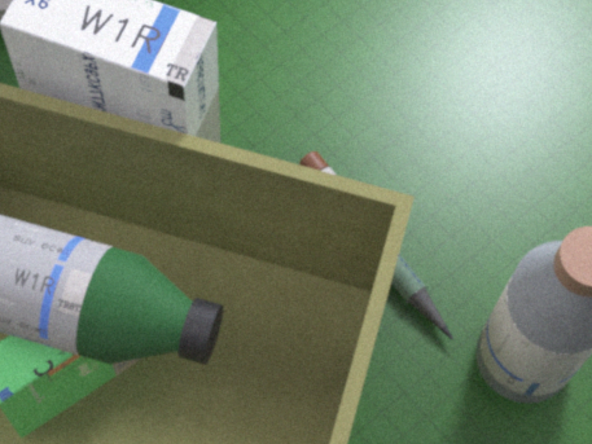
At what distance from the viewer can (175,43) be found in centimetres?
55.8

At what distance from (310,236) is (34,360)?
16.1 cm

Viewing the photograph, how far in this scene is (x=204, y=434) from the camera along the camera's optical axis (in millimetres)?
642

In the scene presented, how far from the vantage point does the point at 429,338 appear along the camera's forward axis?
0.674 meters

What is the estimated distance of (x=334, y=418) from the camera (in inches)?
25.53

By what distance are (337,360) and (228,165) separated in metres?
0.143

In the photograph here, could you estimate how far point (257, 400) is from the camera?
65.1 centimetres

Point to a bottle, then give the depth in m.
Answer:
[53,289], 0.544 m

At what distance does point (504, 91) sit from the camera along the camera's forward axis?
2.446 feet

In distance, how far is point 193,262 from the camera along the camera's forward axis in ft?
2.244

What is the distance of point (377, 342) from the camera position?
67.1 centimetres

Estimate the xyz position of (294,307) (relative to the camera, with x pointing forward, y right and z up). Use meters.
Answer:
(0.675, -0.001, -0.049)

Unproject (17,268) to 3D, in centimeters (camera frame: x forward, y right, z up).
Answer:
(54.7, -13.1, -2.2)
